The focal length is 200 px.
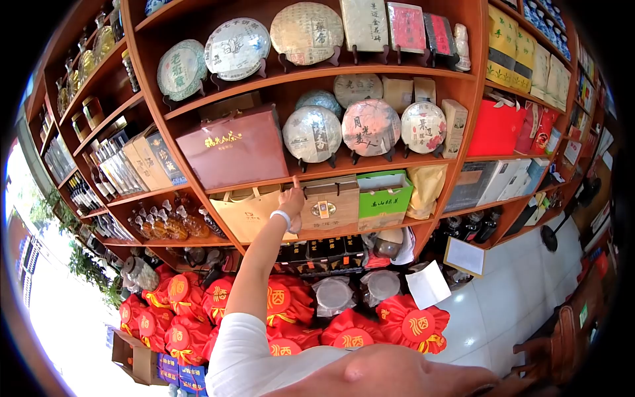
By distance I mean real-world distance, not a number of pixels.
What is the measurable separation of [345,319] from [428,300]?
47.8 centimetres

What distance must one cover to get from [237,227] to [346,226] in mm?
459

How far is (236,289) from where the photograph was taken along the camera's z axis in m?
0.309

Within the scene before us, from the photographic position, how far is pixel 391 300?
96.8 cm

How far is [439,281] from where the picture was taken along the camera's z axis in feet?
2.937

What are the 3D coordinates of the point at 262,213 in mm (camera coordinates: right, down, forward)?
(-198, 56, 734)

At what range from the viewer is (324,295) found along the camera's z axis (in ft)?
3.416

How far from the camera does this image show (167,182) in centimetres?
63.2

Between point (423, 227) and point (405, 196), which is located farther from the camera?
point (423, 227)

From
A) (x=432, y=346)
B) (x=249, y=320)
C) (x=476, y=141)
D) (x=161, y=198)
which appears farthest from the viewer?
(x=161, y=198)

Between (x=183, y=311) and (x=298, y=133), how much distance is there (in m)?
1.290

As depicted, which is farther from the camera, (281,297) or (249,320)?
(281,297)

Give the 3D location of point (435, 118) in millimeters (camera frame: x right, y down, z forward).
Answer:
(383, -256, 537)

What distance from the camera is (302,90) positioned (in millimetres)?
743

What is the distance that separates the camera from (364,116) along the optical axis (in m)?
0.551

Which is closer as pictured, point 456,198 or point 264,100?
point 264,100

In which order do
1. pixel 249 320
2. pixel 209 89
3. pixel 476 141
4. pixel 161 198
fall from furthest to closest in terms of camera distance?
pixel 161 198 → pixel 476 141 → pixel 209 89 → pixel 249 320

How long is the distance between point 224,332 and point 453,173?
2.777ft

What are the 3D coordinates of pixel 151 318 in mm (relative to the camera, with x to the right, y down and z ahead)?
(-1111, 812, 835)

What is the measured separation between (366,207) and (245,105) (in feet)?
1.919

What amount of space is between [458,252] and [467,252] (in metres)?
0.067

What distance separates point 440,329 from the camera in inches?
29.75

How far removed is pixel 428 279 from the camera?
38.41 inches
